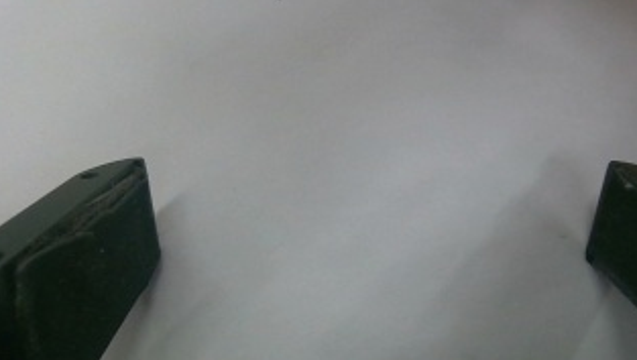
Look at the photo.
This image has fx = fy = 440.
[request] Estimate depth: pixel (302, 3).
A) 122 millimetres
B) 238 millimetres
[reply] A)
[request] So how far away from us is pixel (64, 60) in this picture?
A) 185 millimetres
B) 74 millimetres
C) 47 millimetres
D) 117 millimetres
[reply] D)
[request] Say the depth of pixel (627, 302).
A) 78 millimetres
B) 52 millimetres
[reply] A)
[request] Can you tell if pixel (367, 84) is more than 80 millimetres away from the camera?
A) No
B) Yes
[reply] B)
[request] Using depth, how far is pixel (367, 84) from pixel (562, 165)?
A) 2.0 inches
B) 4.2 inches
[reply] A)
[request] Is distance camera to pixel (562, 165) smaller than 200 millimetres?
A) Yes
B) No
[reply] A)
